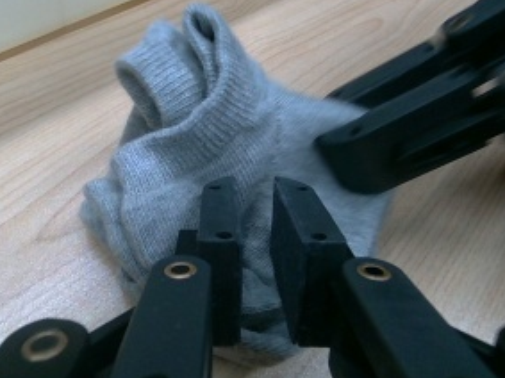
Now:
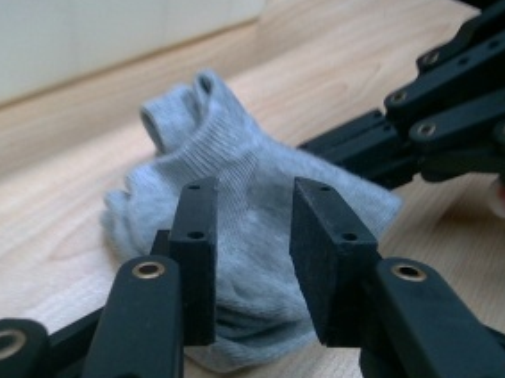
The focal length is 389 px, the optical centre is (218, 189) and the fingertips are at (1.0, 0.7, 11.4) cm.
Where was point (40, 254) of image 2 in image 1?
[25, 234]
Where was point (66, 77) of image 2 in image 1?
[55, 27]
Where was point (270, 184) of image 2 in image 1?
[297, 150]
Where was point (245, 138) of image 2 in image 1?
[260, 95]
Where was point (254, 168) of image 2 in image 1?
[275, 132]
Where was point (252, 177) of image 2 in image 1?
[273, 143]
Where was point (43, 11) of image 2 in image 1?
out of view
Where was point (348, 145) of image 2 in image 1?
[404, 98]
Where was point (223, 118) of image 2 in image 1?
[236, 72]
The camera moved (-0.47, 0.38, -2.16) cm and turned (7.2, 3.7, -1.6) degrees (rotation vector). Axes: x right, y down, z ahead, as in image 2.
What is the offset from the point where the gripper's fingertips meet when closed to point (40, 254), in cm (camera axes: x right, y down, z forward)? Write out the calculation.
Match in image 1: (25, 234)
Lens distortion: small
Without the rotation = (25, 234) rotated by (-7.2, -3.7, 1.6) degrees = (-14, 281)
Disparity in x = -14 - 40 = -54 px
Pixels from centre = -14 - 218 = -232 px
Depth = (focal length · move right - pixels from centre · move ahead) / disparity = (389 · (-0.47) - (-232) · (-2.16)) / (-54) = (-182.83 - 501.12) / (-54) = -683.95 / (-54) = 12.7 cm
Right of the camera = (x - centre x) · depth / focal length = (40 - 218) · 12.7 / 389 = -5.8 cm
Down from the camera = (y - centre y) · depth / focal length = (254 - 189) · 12.7 / 389 = 2.1 cm
From the fingertips = (right, down, depth) - fingertips = (-5.8, 2.1, 12.7) - (1.0, 0.7, 11.4) = (-6.8, 1.4, 1.3) cm
Is that point where the fingertips would close? no
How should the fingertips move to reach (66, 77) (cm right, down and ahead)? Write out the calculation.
Match in image 1: (55, 27)
Lens distortion: small
Without the rotation = (55, 27) rotated by (-7.2, -3.7, 1.6) degrees = (37, 73)
Disparity in x = 37 - 66 = -29 px
Pixels from centre = 37 - 218 = -181 px
Depth = (focal length · move right - pixels from centre · move ahead) / disparity = (389 · (-0.47) - (-181) · (-2.16)) / (-29) = (-182.83 - 390.96) / (-29) = -573.79 / (-29) = 19.8 cm
Right of the camera = (x - centre x) · depth / focal length = (66 - 218) · 19.8 / 389 = -7.7 cm
Down from the camera = (y - centre y) · depth / focal length = (77 - 189) · 19.8 / 389 = -5.7 cm
From the fingertips = (right, down, depth) - fingertips = (-7.7, -5.7, 19.8) - (1.0, 0.7, 11.4) = (-8.7, -6.4, 8.4) cm
Is that point where the fingertips would close? no
